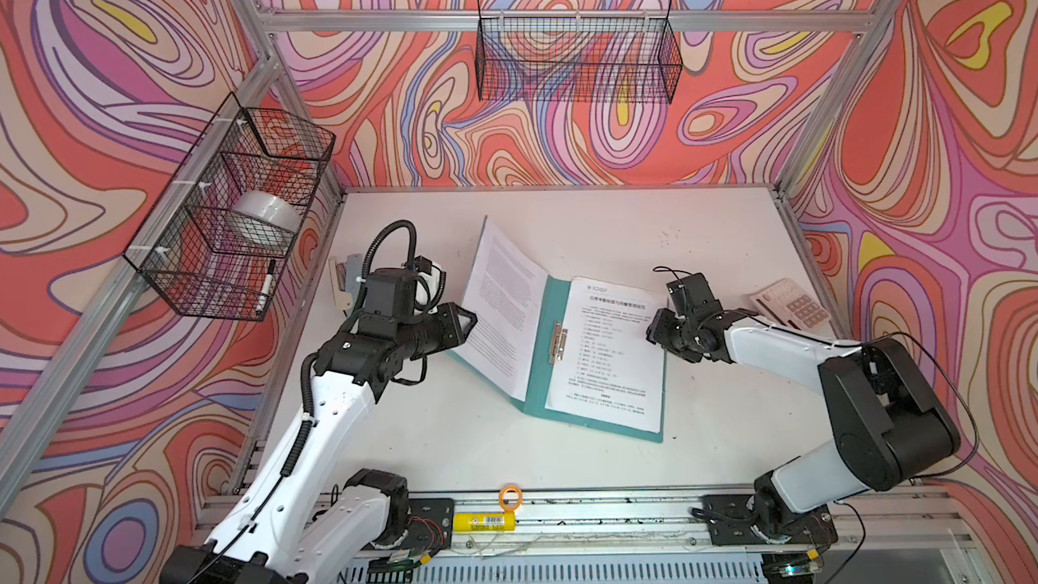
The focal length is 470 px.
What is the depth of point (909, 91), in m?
0.85
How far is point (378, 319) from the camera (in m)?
0.59
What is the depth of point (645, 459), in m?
0.82
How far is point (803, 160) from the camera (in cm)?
120.0
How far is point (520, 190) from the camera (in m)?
1.27
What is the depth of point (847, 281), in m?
1.03
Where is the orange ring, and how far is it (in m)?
(507, 487), 0.771 m
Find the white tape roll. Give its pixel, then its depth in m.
(276, 209), 0.772 m
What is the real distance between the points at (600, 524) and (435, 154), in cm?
88.3
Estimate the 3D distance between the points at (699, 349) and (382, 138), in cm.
87.7
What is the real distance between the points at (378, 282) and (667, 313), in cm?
52.3
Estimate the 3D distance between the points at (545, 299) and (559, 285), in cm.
5.0
